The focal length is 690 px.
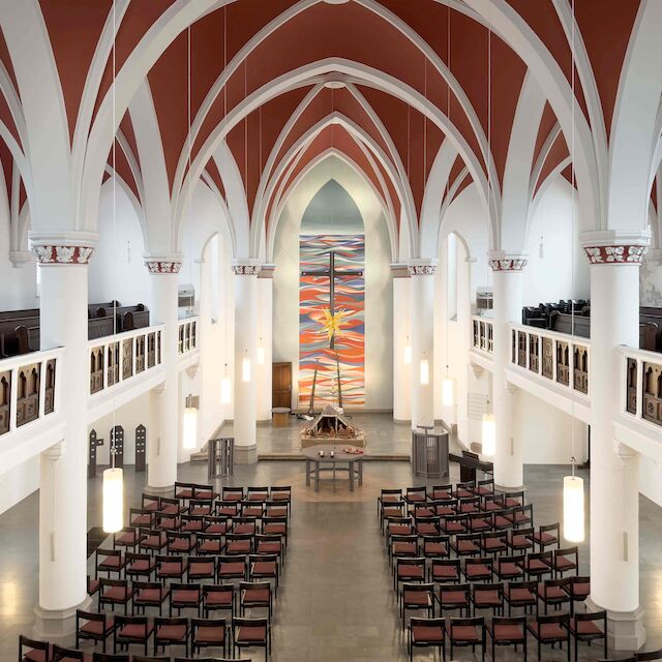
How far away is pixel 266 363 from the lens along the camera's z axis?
89.5 ft

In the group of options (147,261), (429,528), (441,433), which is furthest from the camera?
(441,433)

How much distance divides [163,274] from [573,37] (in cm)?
1039

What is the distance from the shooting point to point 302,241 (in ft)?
96.5

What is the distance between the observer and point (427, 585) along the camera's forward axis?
10273 millimetres

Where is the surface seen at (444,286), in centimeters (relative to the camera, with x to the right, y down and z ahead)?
(416, -165, 2520)

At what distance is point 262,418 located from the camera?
27.1 meters

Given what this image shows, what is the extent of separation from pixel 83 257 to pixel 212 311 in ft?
49.2

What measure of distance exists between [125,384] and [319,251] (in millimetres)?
16905

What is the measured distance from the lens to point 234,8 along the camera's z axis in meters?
13.1

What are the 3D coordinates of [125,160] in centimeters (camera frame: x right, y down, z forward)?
(-532, -441, 1778)

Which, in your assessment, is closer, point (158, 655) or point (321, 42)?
point (158, 655)

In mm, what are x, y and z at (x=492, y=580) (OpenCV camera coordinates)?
(2758, 4256, 11695)

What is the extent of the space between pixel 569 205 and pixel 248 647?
17.9 metres

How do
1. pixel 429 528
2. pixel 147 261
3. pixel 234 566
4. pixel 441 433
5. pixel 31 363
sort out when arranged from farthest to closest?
pixel 441 433
pixel 147 261
pixel 429 528
pixel 234 566
pixel 31 363

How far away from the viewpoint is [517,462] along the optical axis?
1612 cm

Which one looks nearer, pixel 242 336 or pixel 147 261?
pixel 147 261

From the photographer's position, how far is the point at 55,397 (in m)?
10.1

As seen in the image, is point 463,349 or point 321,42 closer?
point 321,42

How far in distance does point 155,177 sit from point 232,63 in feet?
9.73

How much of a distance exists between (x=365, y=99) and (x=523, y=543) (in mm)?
12371

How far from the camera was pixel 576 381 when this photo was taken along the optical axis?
40.4ft

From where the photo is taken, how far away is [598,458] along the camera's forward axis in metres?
10.2
